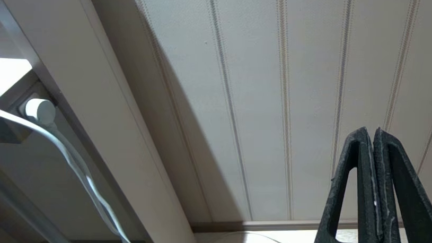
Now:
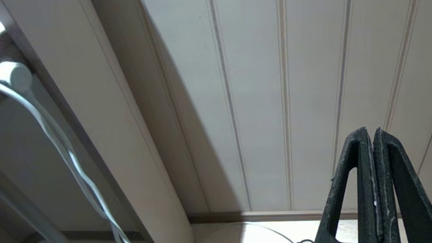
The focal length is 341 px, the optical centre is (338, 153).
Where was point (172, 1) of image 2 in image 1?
[180, 29]
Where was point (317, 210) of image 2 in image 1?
[316, 219]
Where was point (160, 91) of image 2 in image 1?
[167, 110]
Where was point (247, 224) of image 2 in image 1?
[248, 233]
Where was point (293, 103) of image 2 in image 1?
[294, 121]
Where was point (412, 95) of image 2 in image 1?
[406, 114]
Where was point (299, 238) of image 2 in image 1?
out of view
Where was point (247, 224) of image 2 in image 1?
[249, 233]
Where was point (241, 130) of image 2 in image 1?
[244, 145]
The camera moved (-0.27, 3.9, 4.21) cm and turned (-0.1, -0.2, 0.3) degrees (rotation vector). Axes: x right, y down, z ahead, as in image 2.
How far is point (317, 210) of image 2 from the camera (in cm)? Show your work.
Same point in image 1: (316, 219)
Lens distortion: small
Without the rotation = (316, 219) rotated by (0.1, 0.2, -0.3) degrees = (318, 218)
Parallax in y = 218 - 210 = 8 px, too small to triangulate
Depth ~ 115.1 cm
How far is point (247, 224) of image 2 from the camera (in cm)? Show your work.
Same point in image 1: (248, 233)
Lens distortion: small
Without the rotation = (248, 233) rotated by (0.1, 0.2, -0.3) degrees = (250, 233)
Parallax in y = 233 - 224 = 9 px, too small to triangulate
Depth ~ 115.0 cm
